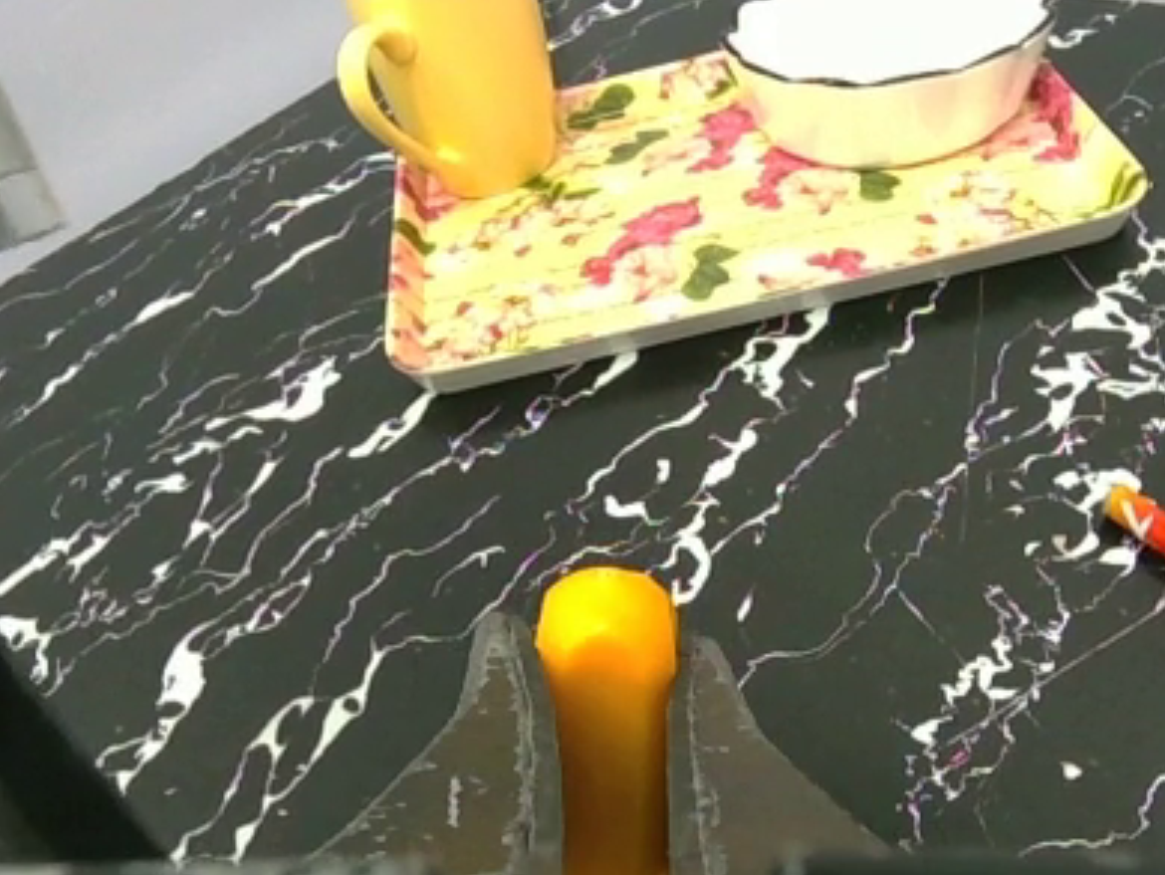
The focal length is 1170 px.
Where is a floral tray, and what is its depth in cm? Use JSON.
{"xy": [670, 228], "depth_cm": 49.4}
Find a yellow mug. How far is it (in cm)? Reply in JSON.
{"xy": [449, 40], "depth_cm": 48.6}
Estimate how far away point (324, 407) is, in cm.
46.2
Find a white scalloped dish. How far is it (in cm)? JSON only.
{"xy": [948, 40], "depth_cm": 51.6}
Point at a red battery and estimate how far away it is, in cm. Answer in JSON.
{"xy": [1160, 533], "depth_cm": 32.6}
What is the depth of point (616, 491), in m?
0.395
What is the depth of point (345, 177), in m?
0.601
